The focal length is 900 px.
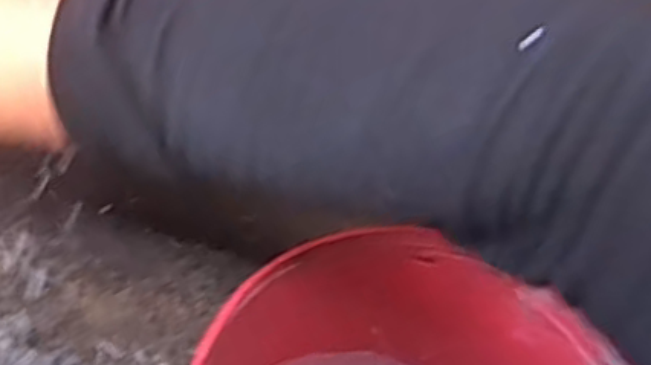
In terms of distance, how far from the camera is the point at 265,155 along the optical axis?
0.871 ft

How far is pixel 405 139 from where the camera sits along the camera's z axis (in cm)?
24.5

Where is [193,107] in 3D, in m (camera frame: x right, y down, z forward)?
(-0.039, -0.022, 0.267)

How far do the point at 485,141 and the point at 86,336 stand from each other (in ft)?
2.30

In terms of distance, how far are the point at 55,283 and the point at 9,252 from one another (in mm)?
57

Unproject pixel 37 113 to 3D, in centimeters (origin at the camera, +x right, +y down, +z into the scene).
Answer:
(-9.3, -2.3, 28.6)

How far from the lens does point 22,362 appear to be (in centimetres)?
83.7

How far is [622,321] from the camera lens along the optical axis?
0.764 feet

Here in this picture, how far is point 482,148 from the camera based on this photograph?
0.24 metres

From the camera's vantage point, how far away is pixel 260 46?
0.843ft

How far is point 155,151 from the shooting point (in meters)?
0.28

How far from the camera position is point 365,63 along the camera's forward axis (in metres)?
0.25

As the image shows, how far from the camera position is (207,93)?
0.864 ft

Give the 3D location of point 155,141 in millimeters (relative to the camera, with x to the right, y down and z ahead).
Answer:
(-53, -13, 277)

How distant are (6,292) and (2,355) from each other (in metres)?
0.07

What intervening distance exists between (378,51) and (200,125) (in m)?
0.06
